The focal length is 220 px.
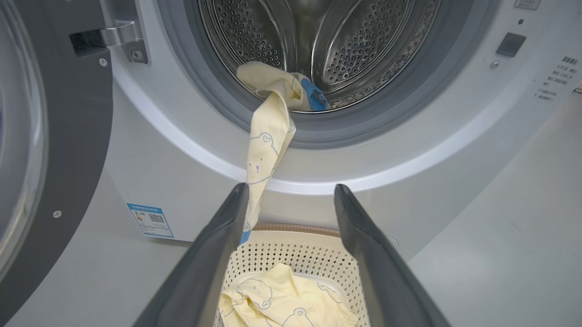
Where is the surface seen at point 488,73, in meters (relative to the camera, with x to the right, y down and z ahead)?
(0.221, -0.094, 0.242)

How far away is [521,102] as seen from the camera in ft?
0.80

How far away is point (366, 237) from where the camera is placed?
0.07 metres

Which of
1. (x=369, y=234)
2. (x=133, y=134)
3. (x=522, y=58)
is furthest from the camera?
(x=133, y=134)

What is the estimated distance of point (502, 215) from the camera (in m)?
0.72

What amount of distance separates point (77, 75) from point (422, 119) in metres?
0.37

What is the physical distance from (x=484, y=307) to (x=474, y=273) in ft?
0.27

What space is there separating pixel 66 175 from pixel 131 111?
0.11 meters

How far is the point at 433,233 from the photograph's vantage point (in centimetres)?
42.0

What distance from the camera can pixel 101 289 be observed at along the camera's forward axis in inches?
16.08

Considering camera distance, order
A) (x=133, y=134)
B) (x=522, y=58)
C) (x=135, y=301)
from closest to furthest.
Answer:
1. (x=522, y=58)
2. (x=133, y=134)
3. (x=135, y=301)

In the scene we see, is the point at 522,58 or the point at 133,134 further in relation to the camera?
the point at 133,134

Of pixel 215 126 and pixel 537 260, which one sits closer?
pixel 215 126

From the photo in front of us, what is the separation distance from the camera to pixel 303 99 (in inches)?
14.46

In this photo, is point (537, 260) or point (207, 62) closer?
point (207, 62)

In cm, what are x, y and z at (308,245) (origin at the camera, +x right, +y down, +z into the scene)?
(3.3, 17.2, 43.2)

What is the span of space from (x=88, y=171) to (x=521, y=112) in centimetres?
48.3

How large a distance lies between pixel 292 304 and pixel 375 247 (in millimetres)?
407

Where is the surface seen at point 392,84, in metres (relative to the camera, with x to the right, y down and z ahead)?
(0.139, -0.101, 0.306)

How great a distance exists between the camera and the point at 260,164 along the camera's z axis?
0.30 metres

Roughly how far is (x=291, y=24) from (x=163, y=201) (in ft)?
1.60

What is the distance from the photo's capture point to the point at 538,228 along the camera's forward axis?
0.70 meters

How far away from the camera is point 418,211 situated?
377mm
